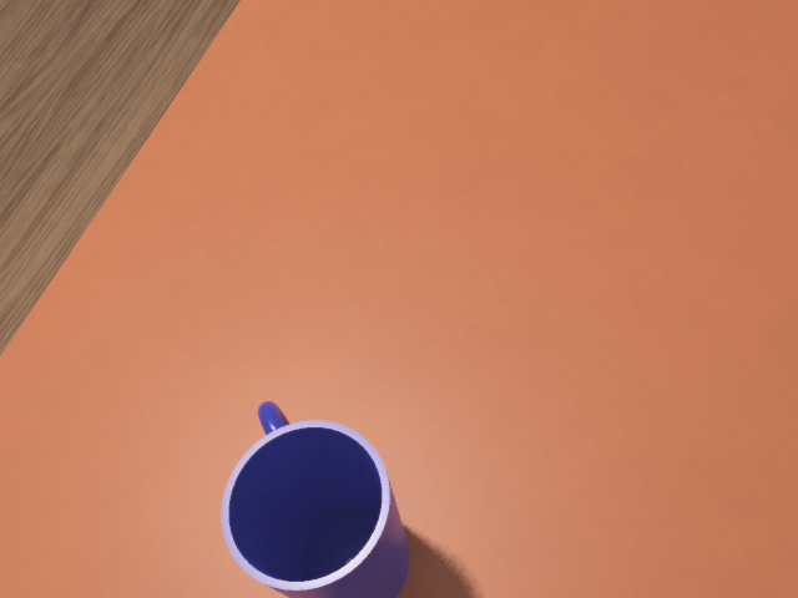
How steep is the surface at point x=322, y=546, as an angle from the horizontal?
0°
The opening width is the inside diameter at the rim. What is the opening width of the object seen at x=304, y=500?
67 mm
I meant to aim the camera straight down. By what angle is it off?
34°
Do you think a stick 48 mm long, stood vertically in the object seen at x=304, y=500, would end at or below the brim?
Yes
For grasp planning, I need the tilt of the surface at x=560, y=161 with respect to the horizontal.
0°
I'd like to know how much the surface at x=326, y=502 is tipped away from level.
86°
